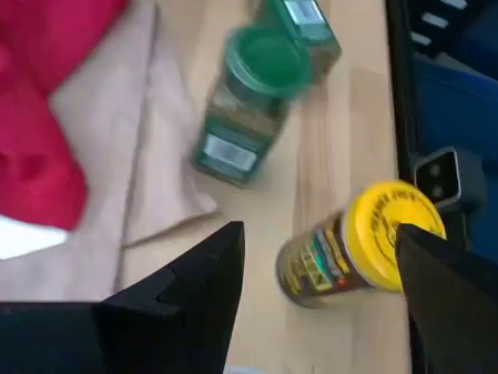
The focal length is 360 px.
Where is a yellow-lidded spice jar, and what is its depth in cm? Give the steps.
Location: (336, 261)
Edges: (336, 214), (387, 291)
Apparent size = √((387 - 336)² + (291 - 214)²) = 92 px
Real size ≈ 4.0 cm
Depth = focal length × real size / apparent size = 360 × 4.0 / 92 = 15.7 cm
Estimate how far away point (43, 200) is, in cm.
20.3
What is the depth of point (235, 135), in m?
0.200
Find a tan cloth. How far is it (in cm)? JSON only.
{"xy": [117, 118], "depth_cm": 24.5}
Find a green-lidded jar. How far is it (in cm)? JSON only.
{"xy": [265, 78], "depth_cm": 16.7}
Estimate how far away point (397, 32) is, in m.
0.396
